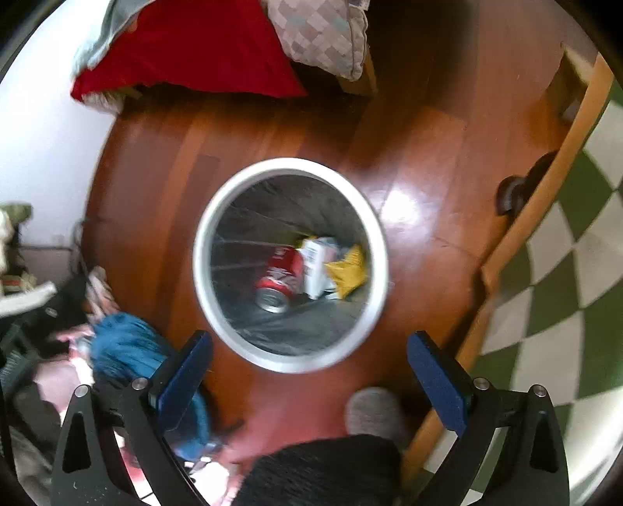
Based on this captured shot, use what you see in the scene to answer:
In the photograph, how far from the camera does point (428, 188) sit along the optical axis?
436 mm

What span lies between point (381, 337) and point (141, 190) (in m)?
1.01

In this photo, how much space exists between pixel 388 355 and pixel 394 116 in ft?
1.75

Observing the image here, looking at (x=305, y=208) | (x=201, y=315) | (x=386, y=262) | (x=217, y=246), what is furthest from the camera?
(x=201, y=315)

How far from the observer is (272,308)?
373 millimetres

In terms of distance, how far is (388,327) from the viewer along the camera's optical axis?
1.551ft

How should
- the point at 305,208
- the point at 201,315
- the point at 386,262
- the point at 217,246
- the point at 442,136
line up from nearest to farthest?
1. the point at 386,262
2. the point at 217,246
3. the point at 305,208
4. the point at 442,136
5. the point at 201,315

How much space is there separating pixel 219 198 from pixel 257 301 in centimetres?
17.4

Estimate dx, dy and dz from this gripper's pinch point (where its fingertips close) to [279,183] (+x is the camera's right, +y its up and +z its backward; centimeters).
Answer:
(-3.8, 13.6, -15.6)

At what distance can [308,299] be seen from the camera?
0.42 metres

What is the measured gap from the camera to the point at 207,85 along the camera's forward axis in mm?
500

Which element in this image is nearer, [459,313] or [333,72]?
[333,72]

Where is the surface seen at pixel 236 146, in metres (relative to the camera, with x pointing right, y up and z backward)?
(-0.208, 0.337, -0.605)

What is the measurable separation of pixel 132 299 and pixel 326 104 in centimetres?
100.6

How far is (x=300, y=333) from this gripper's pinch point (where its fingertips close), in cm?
20.5

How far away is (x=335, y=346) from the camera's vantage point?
0.792ft

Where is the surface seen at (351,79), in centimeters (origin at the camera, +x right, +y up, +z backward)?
(7.3, 32.3, -32.3)

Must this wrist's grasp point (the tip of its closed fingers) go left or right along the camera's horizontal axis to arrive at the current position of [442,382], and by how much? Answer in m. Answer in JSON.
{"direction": "right", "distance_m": 0.048}

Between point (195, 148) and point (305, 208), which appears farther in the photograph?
point (195, 148)

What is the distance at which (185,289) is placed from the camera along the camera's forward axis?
67.5 centimetres

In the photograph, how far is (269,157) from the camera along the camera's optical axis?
566mm

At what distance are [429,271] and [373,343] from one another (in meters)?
0.19

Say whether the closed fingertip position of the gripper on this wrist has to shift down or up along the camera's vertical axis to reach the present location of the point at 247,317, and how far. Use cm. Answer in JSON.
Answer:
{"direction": "down", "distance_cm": 3.9}

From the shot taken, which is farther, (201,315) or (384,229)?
(201,315)

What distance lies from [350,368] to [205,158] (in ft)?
2.34

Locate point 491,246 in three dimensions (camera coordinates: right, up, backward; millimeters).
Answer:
(373, 36, -389)

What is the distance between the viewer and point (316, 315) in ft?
1.27
